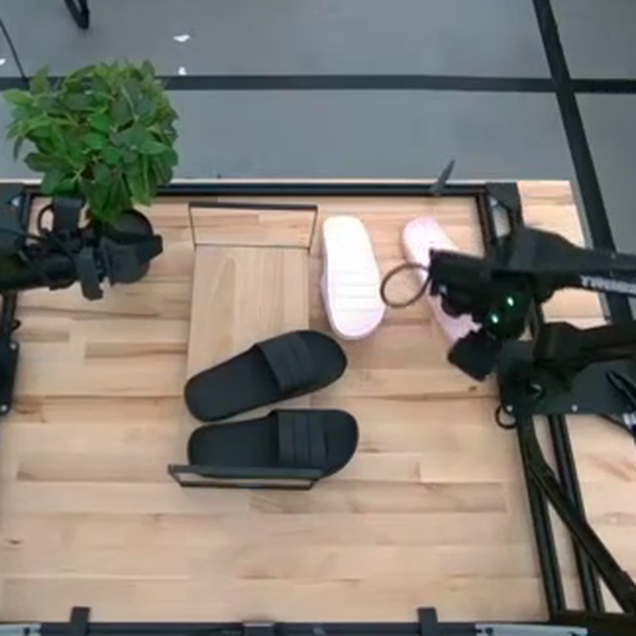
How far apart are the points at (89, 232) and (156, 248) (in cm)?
11.7
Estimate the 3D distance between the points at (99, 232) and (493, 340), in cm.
58.0
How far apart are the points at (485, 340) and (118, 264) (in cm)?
51.9
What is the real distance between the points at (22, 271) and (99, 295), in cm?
11.5
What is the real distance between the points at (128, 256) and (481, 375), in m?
0.506
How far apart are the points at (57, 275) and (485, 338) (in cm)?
58.9
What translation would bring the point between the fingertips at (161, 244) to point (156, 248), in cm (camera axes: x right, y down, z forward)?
-0.4, 0.6, -2.4
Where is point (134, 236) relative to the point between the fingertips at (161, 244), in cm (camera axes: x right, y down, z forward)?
-3.7, -1.1, 1.2
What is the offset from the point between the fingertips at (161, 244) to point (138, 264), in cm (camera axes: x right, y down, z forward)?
-2.5, 2.6, -2.8
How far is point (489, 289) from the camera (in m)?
0.770
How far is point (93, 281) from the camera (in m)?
0.707
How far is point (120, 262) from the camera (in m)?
0.768
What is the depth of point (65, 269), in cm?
76.4
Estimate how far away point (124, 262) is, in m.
0.768
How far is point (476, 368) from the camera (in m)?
0.864
